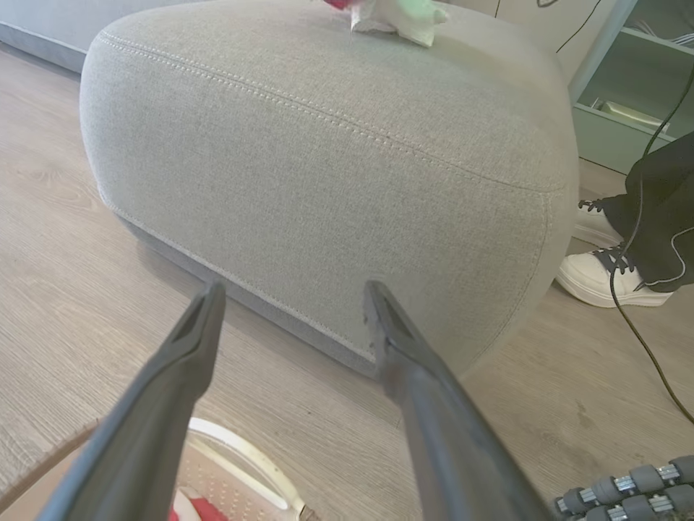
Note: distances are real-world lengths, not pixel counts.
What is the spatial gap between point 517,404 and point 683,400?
34.0 centimetres

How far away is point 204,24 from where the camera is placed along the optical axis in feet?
1.132

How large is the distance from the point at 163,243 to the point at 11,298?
0.789ft

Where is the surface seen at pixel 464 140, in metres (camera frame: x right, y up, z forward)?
(0.090, 0.094, 0.284)

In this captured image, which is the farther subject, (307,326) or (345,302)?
(307,326)

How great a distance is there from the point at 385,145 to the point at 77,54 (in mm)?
1081

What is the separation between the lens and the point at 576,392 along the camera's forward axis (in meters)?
0.598

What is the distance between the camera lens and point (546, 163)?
0.985ft

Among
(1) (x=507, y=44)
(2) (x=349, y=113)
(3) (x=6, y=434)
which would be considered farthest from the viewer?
(1) (x=507, y=44)

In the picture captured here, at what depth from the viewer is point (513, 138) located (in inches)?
11.77

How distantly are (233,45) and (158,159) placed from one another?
142 mm

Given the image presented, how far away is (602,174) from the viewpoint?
4.513 ft

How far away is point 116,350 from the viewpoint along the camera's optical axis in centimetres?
43.8

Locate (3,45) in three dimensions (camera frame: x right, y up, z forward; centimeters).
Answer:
(-120.1, 75.8, 104.0)

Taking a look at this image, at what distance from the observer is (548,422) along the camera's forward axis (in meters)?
0.541

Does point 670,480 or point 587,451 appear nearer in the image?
point 670,480

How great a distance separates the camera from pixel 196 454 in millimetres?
265

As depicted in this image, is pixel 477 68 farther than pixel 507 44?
No

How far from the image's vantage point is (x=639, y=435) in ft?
1.873

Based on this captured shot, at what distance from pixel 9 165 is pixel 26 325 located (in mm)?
441

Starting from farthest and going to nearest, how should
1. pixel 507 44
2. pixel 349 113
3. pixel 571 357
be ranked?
1. pixel 571 357
2. pixel 507 44
3. pixel 349 113

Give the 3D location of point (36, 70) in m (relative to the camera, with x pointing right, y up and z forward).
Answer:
(-0.978, 0.603, 0.964)

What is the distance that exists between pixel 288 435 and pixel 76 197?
59.3cm
